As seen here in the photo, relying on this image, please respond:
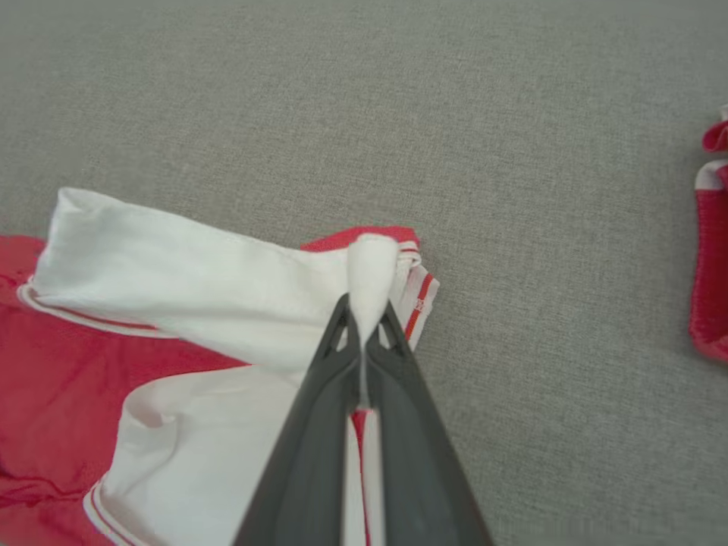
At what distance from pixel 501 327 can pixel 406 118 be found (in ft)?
0.46

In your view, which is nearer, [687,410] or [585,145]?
[687,410]

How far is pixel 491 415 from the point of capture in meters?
0.18

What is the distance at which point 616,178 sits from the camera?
0.20m

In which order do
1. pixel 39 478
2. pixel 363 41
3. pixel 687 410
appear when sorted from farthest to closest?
pixel 363 41 > pixel 39 478 > pixel 687 410

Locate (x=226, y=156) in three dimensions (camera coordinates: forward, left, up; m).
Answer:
(0.242, 0.090, 0.077)

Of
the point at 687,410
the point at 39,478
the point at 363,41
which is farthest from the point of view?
the point at 363,41

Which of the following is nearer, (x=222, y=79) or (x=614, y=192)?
(x=614, y=192)

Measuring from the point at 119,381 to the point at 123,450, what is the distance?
4.1cm

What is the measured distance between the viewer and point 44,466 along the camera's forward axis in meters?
0.20

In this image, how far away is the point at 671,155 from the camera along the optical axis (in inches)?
8.14

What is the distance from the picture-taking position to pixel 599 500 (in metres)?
0.16

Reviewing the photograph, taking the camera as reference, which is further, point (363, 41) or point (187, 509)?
point (363, 41)

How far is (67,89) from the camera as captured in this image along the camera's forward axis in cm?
29.3

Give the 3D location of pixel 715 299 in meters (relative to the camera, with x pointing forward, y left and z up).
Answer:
(0.172, -0.162, -0.012)

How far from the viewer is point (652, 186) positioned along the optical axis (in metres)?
0.20

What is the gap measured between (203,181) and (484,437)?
0.22 meters

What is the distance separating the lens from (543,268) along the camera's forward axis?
19.3cm

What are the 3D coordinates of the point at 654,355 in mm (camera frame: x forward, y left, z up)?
(175, -136, -38)

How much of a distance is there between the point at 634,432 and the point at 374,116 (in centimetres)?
21.8

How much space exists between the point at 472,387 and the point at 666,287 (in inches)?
4.20

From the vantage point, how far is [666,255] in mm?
188

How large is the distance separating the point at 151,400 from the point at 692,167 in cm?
31.4
